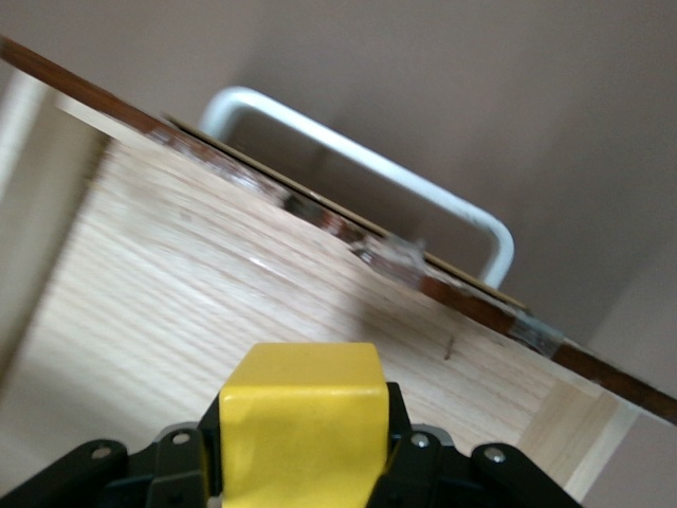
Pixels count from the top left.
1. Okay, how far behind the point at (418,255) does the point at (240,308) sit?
Measured from the camera, the point at (240,308) sits behind the point at (418,255) by 7.7 cm.
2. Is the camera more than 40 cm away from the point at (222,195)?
no
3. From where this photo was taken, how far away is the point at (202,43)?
Seen from the camera, the point at (202,43) lies at a depth of 33.4 cm.
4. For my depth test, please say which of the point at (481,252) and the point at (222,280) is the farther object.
Comparing how far the point at (481,252) and the point at (222,280) are from the camera, the farther is the point at (481,252).
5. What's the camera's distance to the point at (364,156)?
The point at (364,156) has a depth from the camera of 19.8 cm.
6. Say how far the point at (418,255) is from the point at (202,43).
Between the point at (418,255) and the point at (202,43), the distance is 28.1 cm.
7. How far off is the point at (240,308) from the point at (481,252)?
The point at (240,308) lies at a distance from the point at (481,252) of about 19.7 cm.
